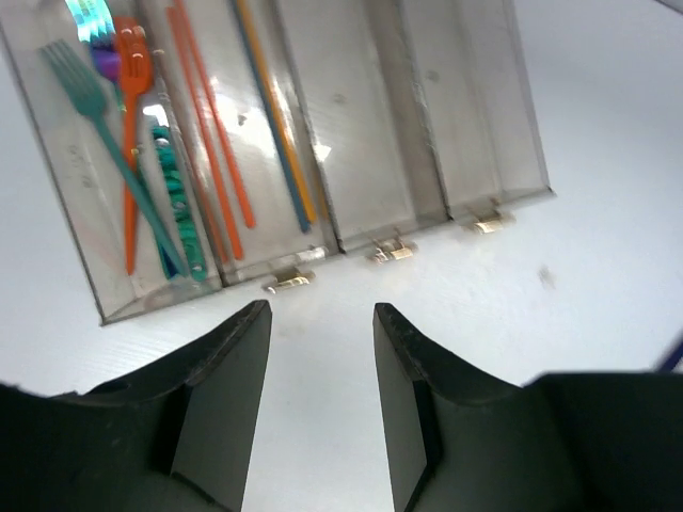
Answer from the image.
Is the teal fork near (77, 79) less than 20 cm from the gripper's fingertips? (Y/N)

N

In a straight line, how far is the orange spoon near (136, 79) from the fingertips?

24.5 cm

